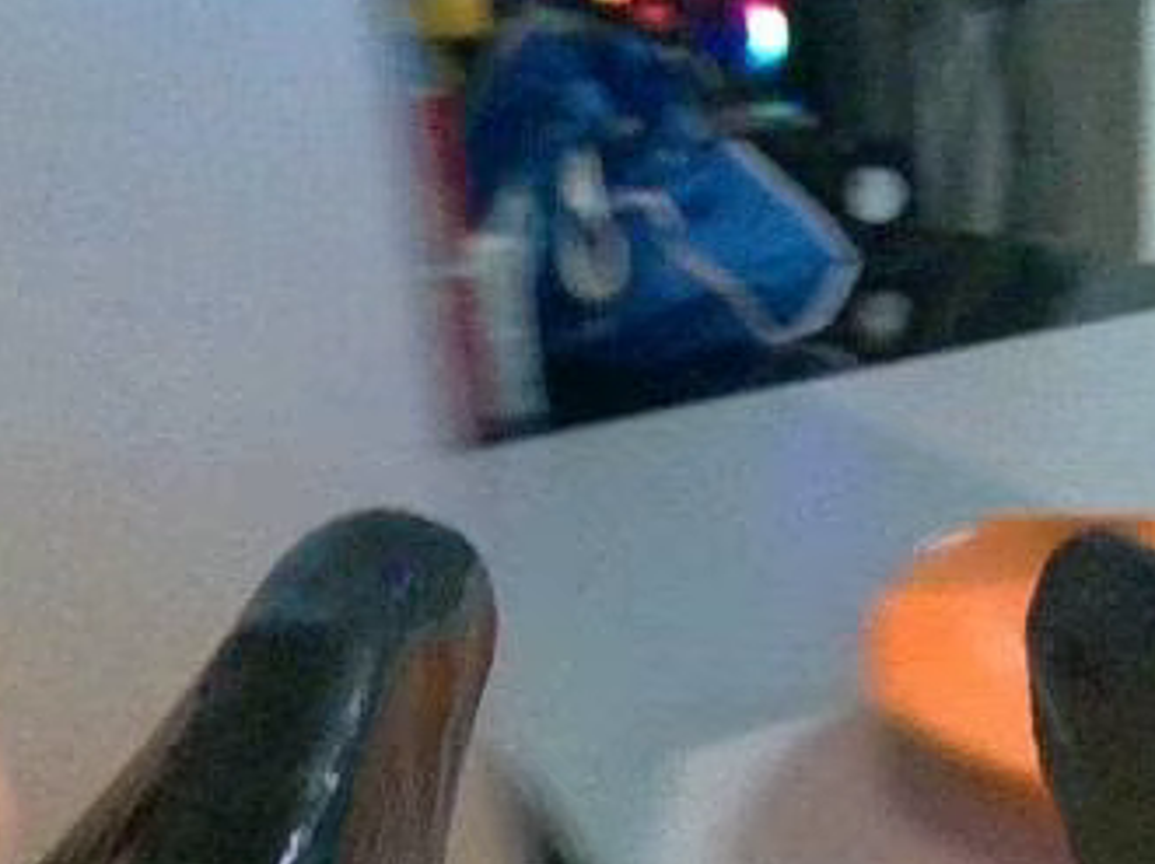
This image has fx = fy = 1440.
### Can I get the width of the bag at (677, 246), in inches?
~9.7 inches

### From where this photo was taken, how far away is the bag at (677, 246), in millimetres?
~932 millimetres

